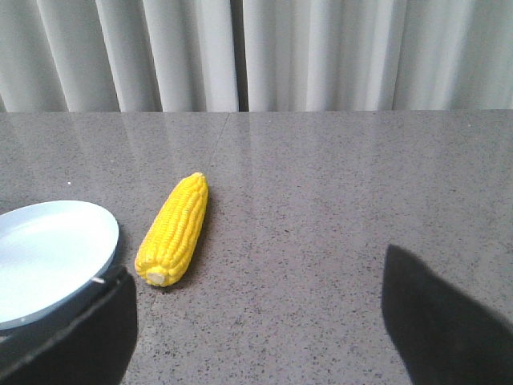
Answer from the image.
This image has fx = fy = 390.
How far does the plate lie from the point of view of this shot (inches)? 17.7 inches
I need the width of the corn. In inches, please. 2.0 inches
What's the z-distance of the corn from the camera (inches)? 14.7 inches
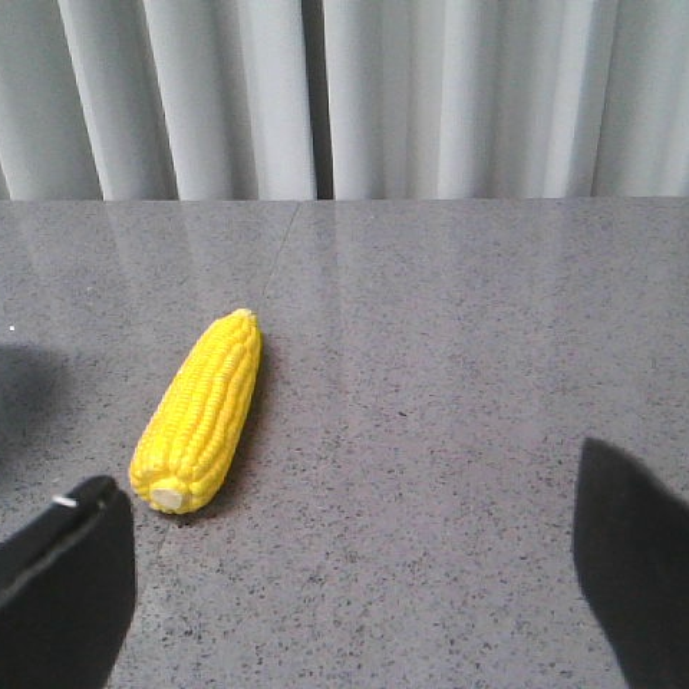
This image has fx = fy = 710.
How far does the corn lie from the point of view of this shot (inches)? 14.5 inches
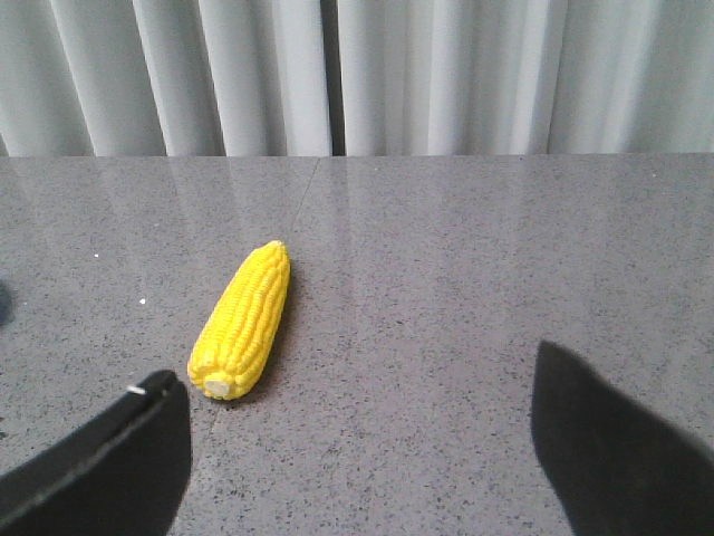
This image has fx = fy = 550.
How far does the corn lie from the point of view of this shot (inches)? 14.6 inches
